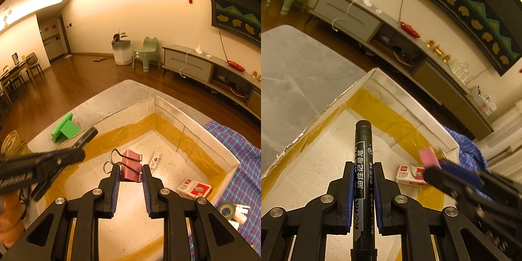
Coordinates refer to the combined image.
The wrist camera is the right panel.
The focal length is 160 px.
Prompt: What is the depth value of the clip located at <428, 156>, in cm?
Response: 16 cm

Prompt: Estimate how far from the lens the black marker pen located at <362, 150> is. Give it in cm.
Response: 12 cm

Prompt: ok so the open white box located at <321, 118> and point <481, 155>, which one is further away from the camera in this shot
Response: point <481, 155>

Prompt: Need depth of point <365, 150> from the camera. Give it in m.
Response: 0.12 m

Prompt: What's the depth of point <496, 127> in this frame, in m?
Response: 1.75 m

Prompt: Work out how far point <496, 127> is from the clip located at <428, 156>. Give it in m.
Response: 2.04 m

